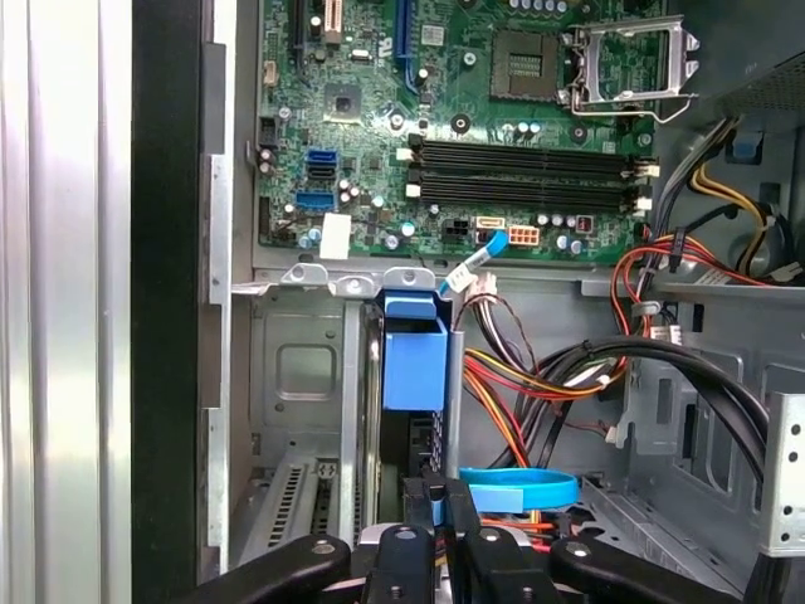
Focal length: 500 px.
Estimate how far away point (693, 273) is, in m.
0.285
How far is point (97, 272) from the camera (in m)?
0.139
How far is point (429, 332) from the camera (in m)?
0.168
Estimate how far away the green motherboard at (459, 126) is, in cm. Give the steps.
Physical size ≈ 24.2 cm
Edges: (258, 121), (651, 132)
Size in pixels = √((651 - 258)² + (132 - 121)²) = 393 px
Distance from the camera = focal length × physical size / size in pixels = 500 × 24.2 / 393 = 30.8 cm
